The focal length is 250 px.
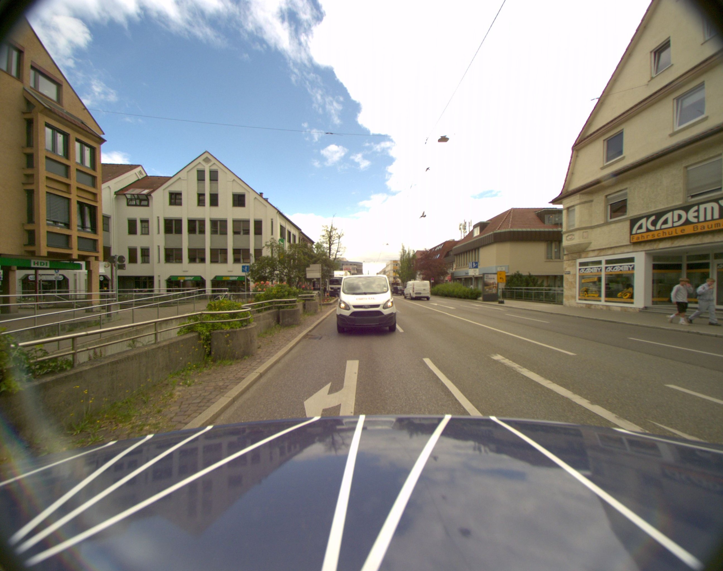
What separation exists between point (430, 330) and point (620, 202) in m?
13.4

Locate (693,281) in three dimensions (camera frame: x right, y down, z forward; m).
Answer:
(15.85, -0.33, 12.17)

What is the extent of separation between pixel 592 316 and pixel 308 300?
1460 centimetres

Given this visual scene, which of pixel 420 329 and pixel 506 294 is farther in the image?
pixel 506 294

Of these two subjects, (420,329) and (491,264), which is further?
(491,264)

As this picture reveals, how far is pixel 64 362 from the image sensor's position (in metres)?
2.66

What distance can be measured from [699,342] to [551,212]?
96.2 feet

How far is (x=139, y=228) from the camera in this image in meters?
29.4

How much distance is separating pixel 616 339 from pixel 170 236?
37335 mm

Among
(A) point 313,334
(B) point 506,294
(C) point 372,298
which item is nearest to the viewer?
(C) point 372,298

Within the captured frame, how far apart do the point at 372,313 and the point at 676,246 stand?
44.9ft

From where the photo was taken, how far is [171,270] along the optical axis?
29120 mm

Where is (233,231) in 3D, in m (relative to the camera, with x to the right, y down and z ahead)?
(-15.13, -6.60, 29.63)

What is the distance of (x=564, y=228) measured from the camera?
16355 millimetres

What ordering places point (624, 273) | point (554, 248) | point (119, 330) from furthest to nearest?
point (554, 248) > point (624, 273) > point (119, 330)

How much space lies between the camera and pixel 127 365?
3374 mm

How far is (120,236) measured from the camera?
29.2 metres

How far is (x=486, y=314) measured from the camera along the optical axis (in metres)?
14.1

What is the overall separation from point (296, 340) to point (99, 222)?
15.5 meters

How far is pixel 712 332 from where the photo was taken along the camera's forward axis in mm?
8305

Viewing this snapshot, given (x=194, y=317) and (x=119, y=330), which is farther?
(x=194, y=317)

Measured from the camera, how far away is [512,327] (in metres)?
9.55

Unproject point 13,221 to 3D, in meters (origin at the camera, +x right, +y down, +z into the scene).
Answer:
(-15.54, -2.97, 11.29)
